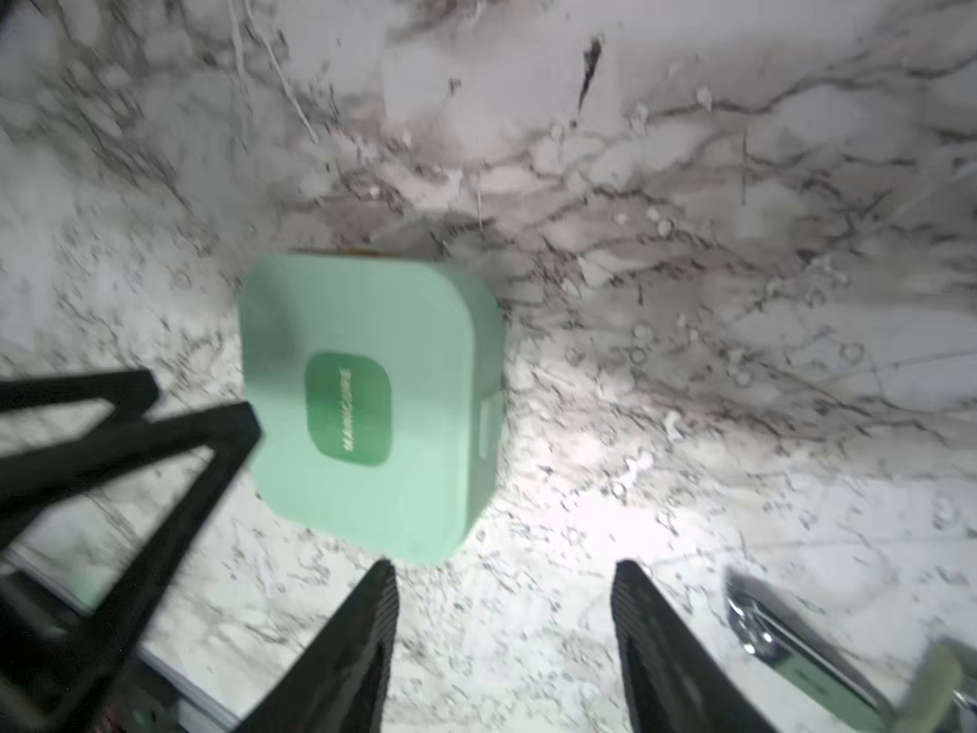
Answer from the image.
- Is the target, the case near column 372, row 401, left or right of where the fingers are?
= left
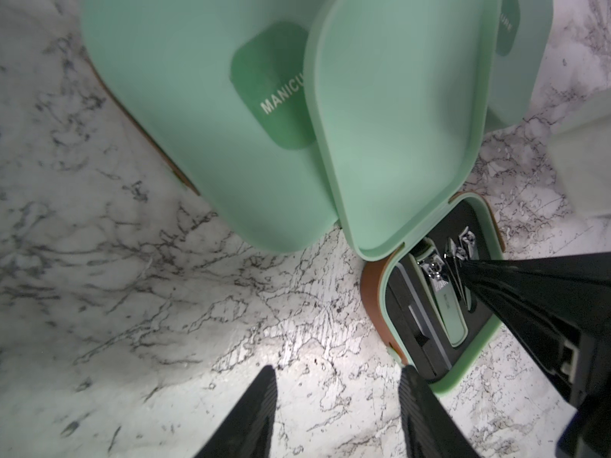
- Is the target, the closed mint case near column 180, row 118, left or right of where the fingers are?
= left
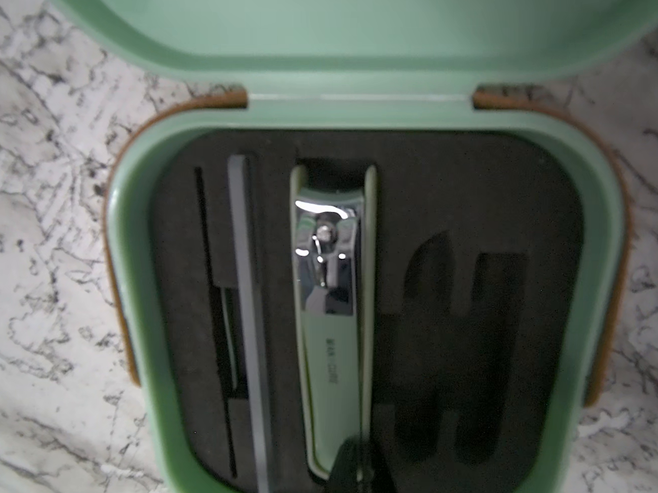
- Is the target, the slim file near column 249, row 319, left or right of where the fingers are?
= left
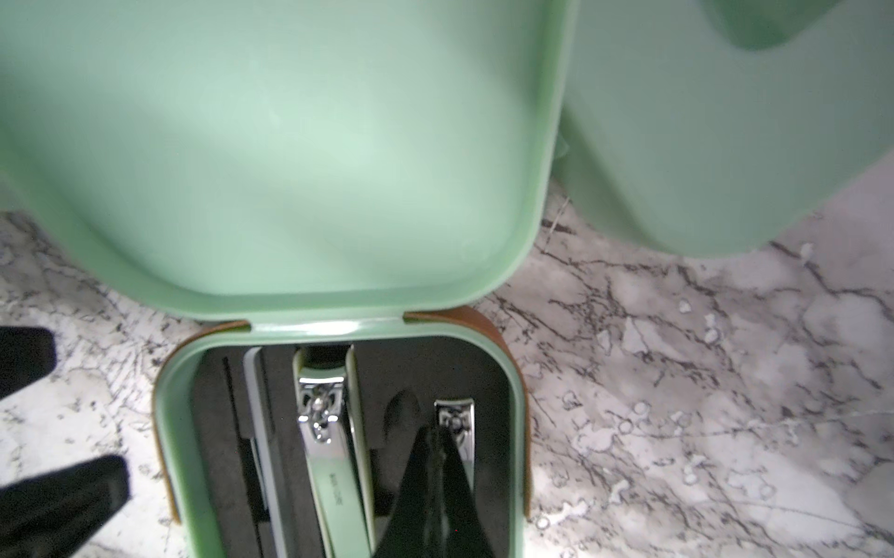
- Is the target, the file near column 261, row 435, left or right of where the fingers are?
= left
